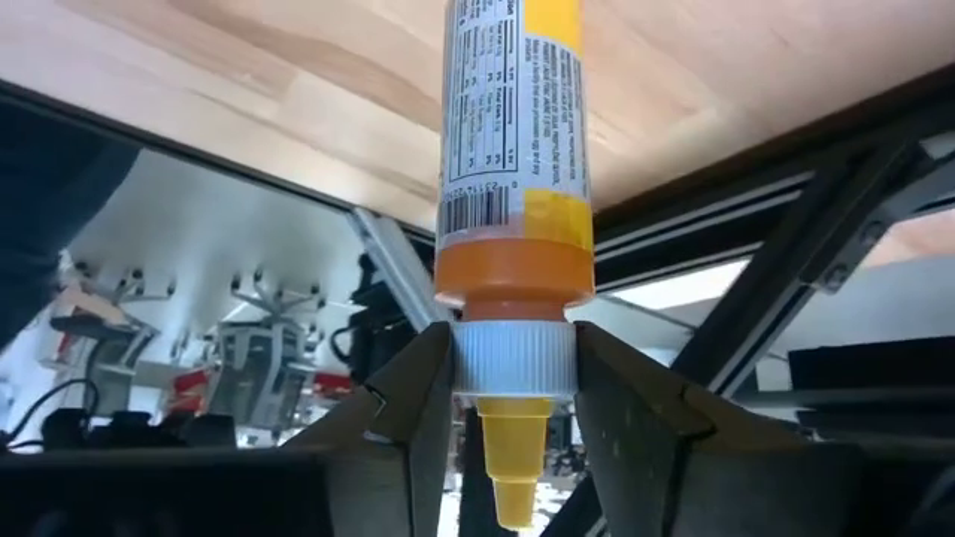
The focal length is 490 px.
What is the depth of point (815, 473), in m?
0.04
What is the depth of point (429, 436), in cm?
7.2
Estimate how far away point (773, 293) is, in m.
0.19
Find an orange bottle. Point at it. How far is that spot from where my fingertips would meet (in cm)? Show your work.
Where the fingertips would meet: at (523, 349), depth ≈ 10.9 cm
Orange bottle: at (515, 136), depth ≈ 10.2 cm
Ahead = object depth - fingertip depth = 10.2 - 10.9 = -0.7 cm
Right of the fingertips ≈ -0.2 cm
Down from the fingertips ≈ -4.6 cm
Distance = √(ahead² + right² + down²) = √((-0.7)² + (-0.2)² + (-4.6)²) = 4.7 cm
